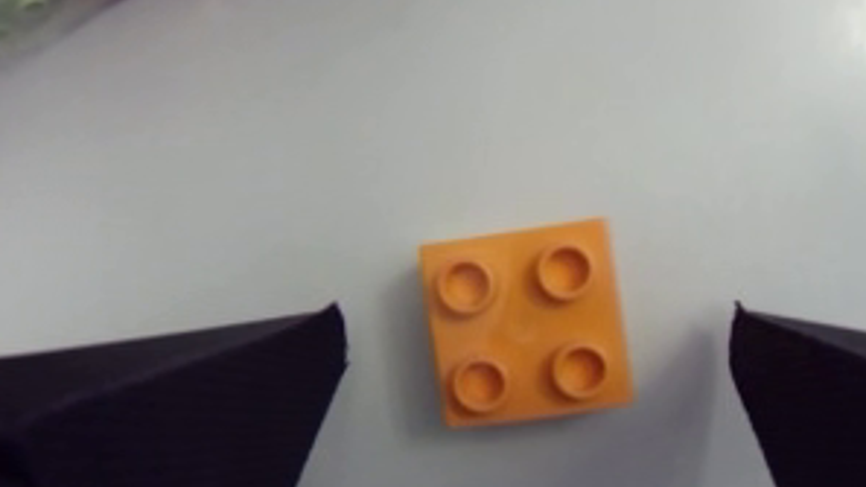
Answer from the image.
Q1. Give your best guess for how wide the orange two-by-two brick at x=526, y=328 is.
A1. About 3.1 centimetres.

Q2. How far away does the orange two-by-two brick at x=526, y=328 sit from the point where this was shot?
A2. About 10.4 centimetres.

